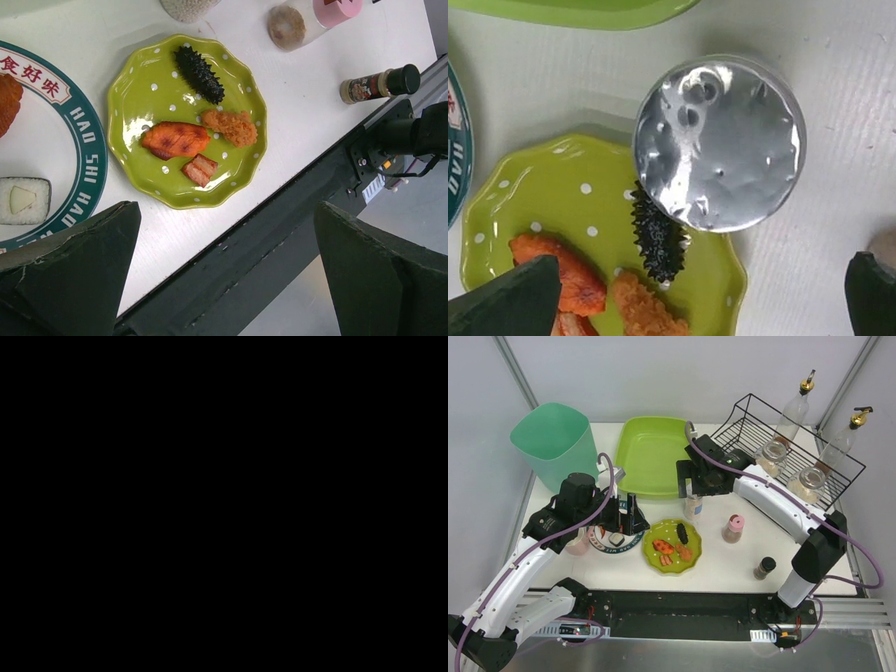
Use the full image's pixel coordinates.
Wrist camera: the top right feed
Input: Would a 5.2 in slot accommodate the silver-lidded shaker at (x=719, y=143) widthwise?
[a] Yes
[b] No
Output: [a]
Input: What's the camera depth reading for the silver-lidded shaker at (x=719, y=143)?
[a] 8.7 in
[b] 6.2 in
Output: [b]
